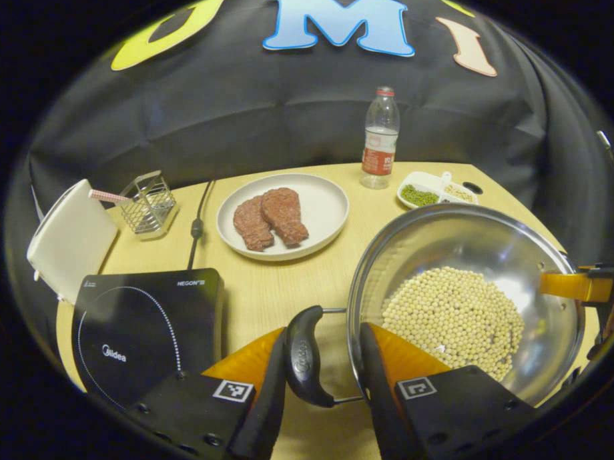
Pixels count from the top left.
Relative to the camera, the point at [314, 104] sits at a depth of 39.7 cm.
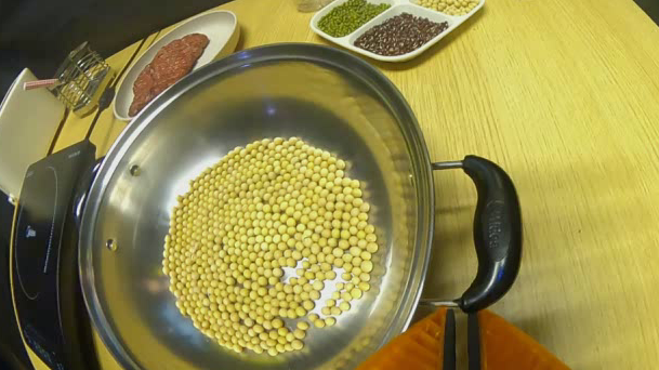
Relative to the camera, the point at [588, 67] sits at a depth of 20.9 cm.
